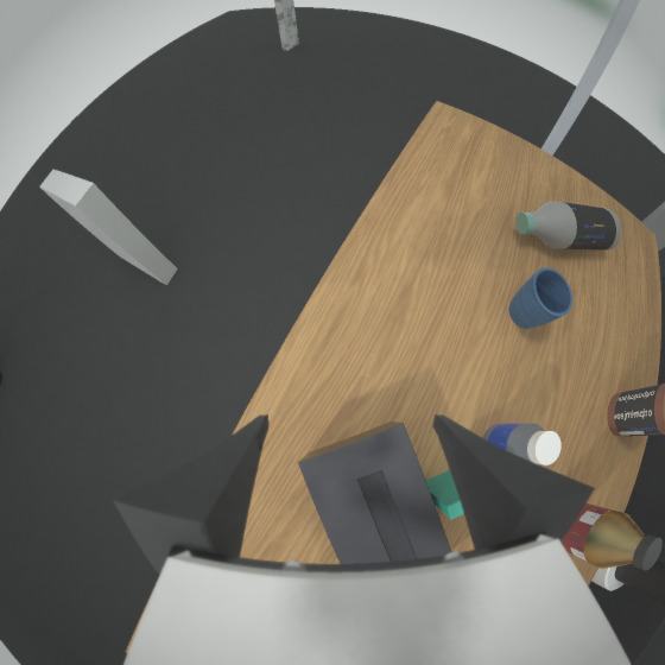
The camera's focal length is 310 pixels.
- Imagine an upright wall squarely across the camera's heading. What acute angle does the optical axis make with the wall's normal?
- about 74 deg
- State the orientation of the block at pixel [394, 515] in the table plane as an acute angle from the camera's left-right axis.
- about 69 deg
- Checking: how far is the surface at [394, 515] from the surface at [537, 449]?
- about 137 mm
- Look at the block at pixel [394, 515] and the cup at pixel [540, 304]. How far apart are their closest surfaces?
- about 190 mm
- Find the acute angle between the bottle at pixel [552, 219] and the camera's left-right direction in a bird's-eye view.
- about 6 deg
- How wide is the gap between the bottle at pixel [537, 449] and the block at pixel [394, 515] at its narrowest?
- about 85 mm
